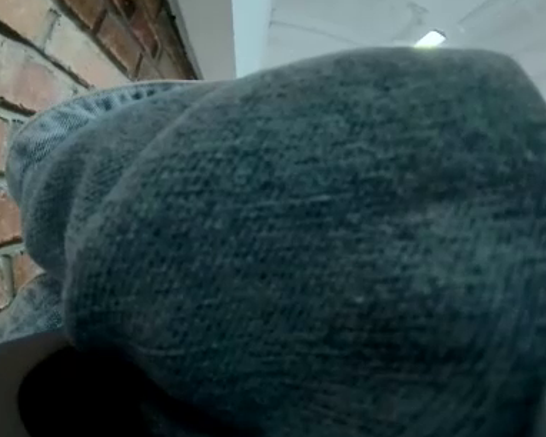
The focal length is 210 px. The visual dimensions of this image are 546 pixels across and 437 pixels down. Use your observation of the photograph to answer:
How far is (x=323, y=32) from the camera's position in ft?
5.41

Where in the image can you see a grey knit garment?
[325,282]

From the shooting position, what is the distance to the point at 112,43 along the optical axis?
193 mm

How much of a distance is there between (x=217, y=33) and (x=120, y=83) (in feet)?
0.67

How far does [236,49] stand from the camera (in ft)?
1.23

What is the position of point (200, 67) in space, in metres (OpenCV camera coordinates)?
(-0.179, -0.369, 0.447)

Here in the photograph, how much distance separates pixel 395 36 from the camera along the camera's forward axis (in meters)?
1.68

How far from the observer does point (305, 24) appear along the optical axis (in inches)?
62.71

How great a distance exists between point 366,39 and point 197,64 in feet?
7.23

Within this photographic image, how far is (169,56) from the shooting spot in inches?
14.10

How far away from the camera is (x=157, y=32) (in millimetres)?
284

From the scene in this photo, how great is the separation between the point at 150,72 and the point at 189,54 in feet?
0.54

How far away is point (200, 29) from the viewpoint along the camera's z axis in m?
0.31

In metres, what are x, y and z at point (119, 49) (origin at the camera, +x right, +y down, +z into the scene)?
(-0.214, -0.233, 0.212)
